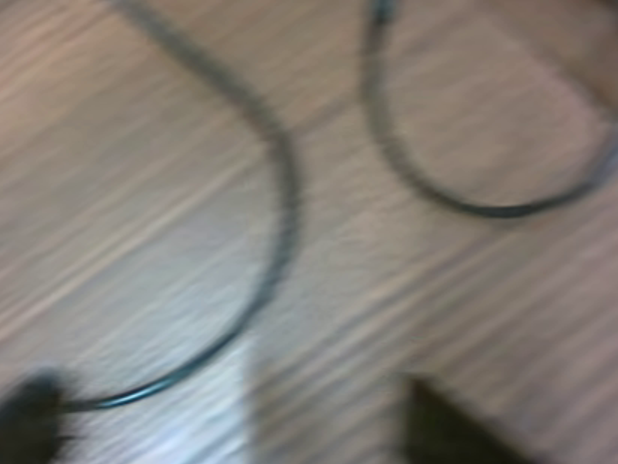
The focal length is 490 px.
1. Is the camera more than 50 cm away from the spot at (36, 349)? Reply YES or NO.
NO
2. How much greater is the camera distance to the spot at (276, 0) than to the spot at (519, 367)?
roughly 5 cm
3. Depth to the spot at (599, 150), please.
roughly 23 cm
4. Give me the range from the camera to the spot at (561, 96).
roughly 23 cm
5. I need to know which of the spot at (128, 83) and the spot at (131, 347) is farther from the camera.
the spot at (128, 83)
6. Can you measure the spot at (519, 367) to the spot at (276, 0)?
roughly 21 cm
